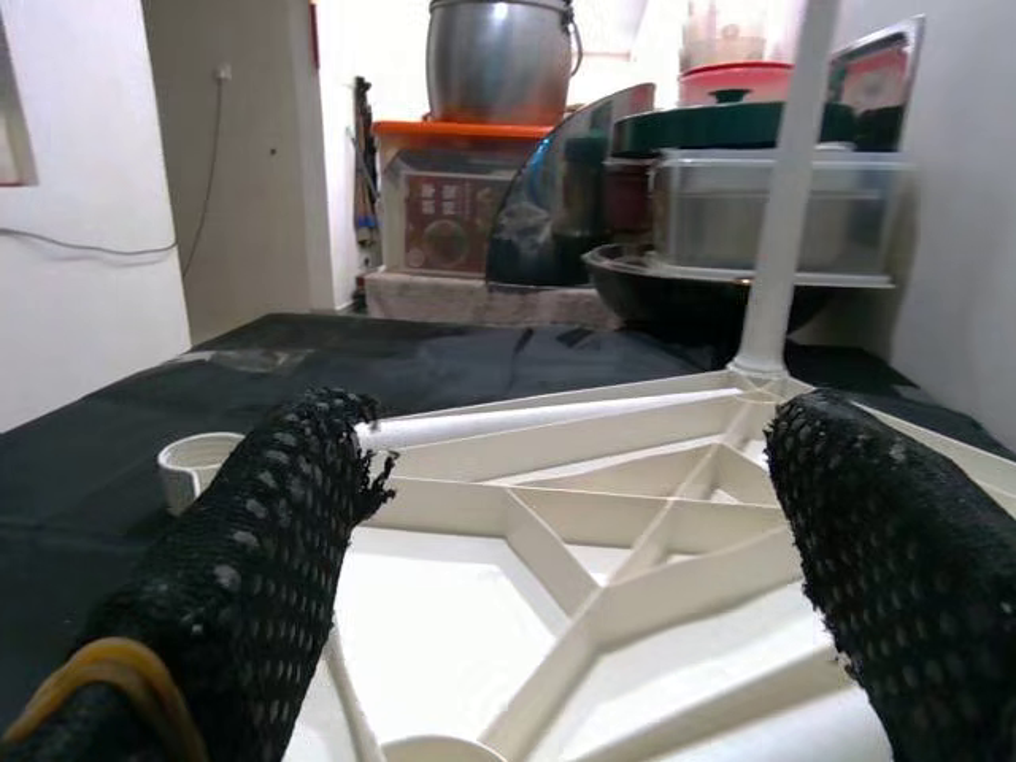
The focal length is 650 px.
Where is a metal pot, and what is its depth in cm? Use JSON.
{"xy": [499, 56], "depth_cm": 115.6}
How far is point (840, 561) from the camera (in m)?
0.081
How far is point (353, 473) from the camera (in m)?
0.092
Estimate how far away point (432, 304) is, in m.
1.208
